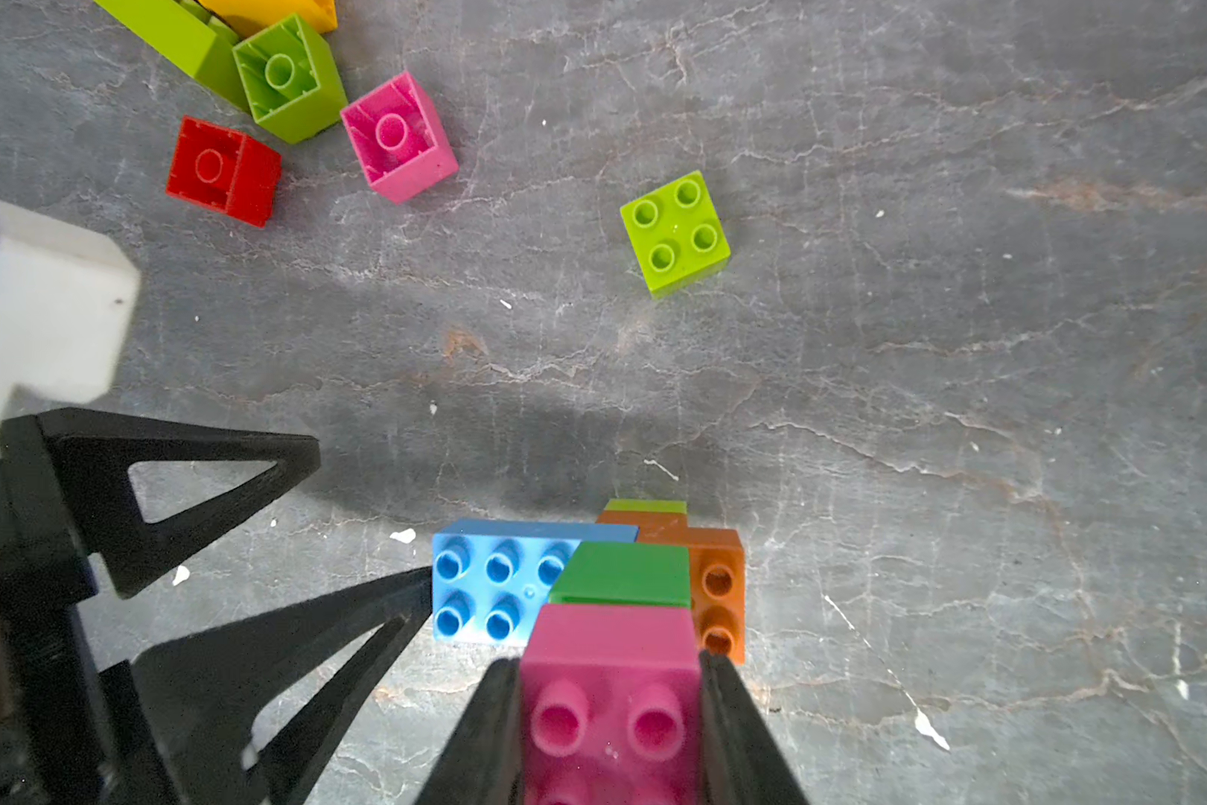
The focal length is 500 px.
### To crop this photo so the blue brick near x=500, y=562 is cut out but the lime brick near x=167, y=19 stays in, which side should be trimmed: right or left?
Right

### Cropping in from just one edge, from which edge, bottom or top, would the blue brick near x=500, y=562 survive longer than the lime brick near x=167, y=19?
Top

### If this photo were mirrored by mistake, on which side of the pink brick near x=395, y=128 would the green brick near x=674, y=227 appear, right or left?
Left

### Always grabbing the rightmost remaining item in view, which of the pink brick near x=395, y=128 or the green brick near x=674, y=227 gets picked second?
The pink brick

